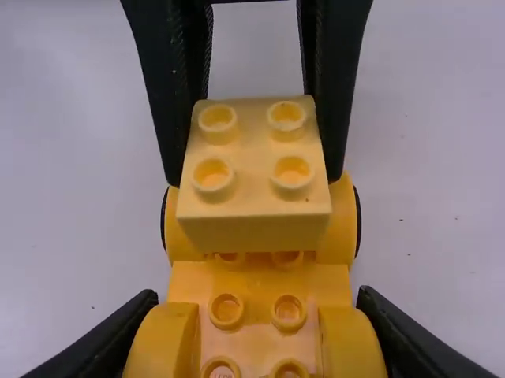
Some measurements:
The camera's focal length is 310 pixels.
<question>I want to know the distance between the gripper fingertips and the yellow block near (255, 193). Reply in plain English.</question>
<answer>I'd put it at 4.5 cm.</answer>
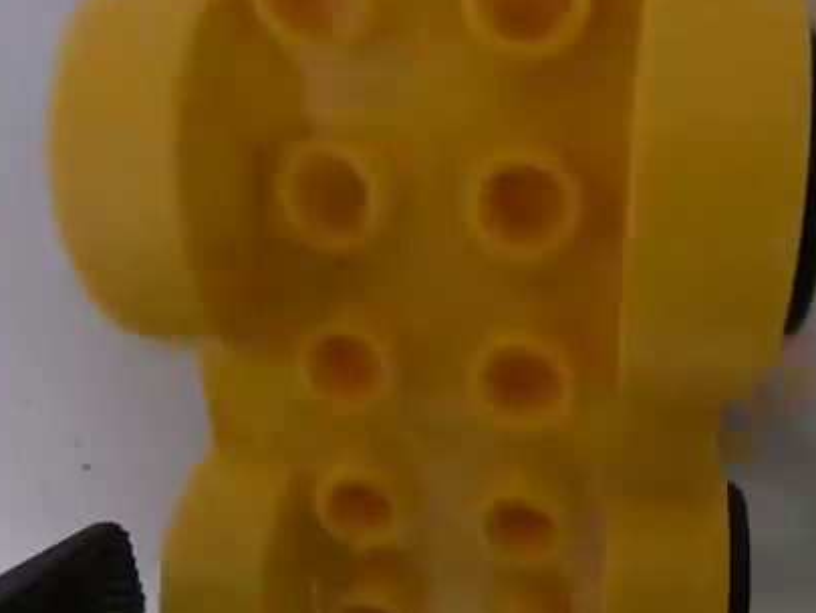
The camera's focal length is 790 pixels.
<question>I want to know the distance between the gripper fingertips and the yellow wheeled base block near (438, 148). Reply in plain English.</question>
<answer>I'd put it at 5.5 cm.</answer>
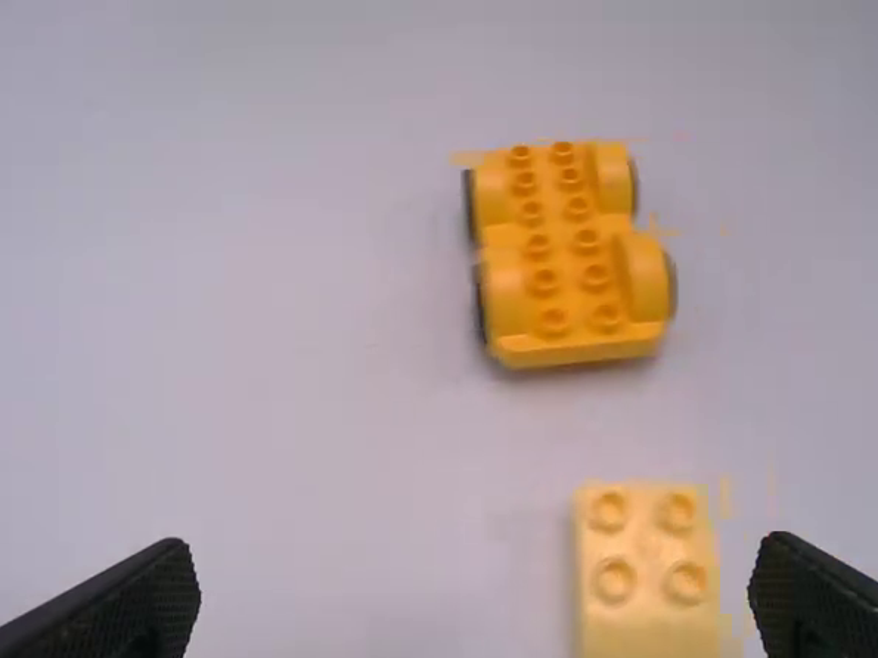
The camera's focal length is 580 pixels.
<question>I want to know the distance between the gripper fingertips and the yellow studded plastic block near (652, 627). Reply in plain English.</question>
<answer>I'd put it at 5.7 cm.</answer>
